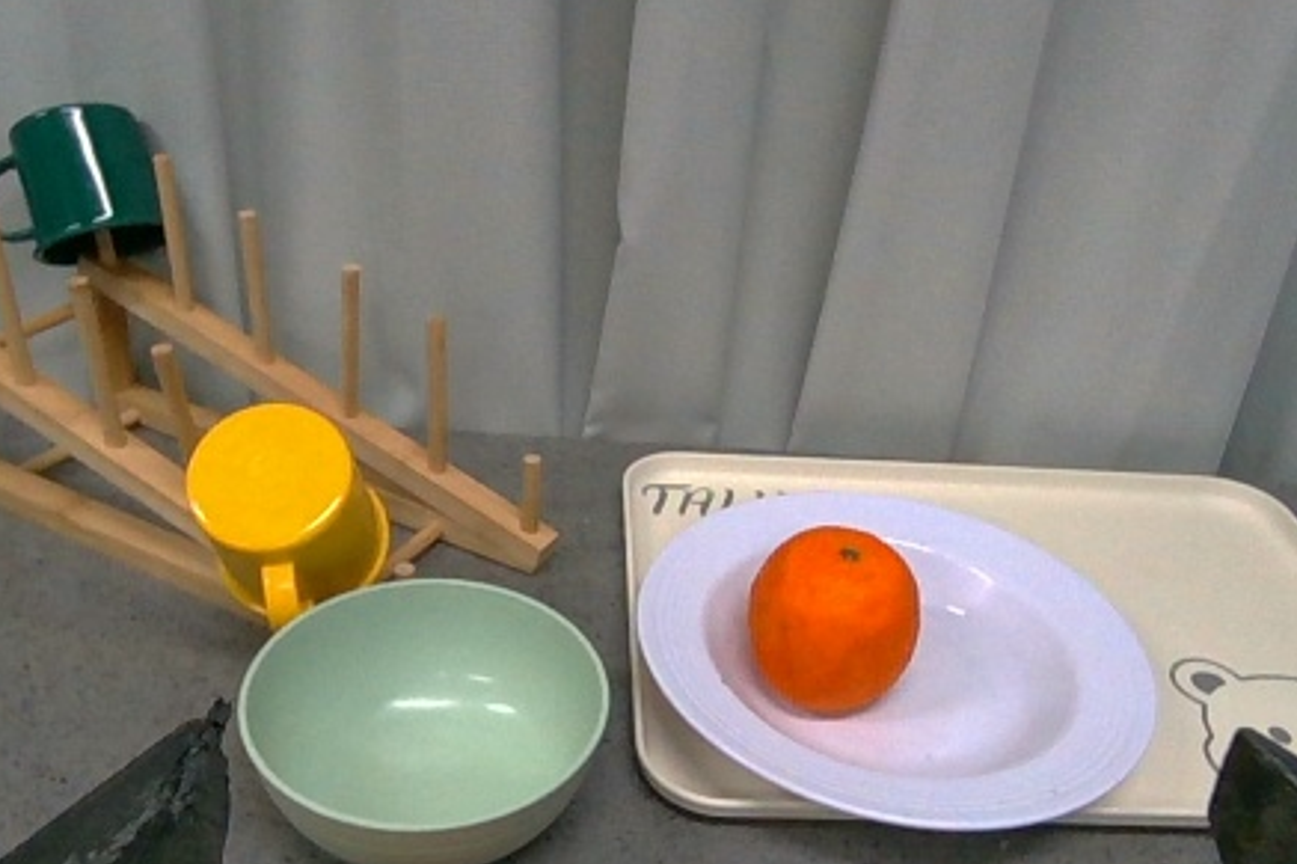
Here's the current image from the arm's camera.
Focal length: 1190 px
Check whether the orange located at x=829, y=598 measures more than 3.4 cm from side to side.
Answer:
Yes
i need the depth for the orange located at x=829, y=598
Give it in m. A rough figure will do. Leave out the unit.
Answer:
0.49
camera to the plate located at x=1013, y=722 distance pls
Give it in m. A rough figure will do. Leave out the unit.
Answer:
0.53
